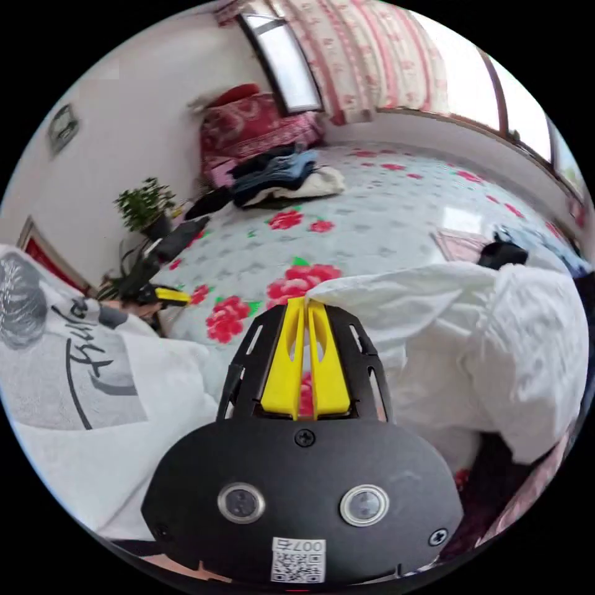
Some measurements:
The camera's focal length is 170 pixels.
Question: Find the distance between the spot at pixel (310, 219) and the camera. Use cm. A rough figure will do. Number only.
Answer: 57

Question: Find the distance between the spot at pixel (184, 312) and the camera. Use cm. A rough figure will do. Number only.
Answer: 46

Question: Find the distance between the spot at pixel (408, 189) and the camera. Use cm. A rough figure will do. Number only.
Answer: 56

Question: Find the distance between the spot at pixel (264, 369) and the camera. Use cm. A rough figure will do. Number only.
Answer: 7

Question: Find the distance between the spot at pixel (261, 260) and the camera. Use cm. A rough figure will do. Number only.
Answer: 50

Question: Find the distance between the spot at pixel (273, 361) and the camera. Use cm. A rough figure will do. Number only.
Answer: 8

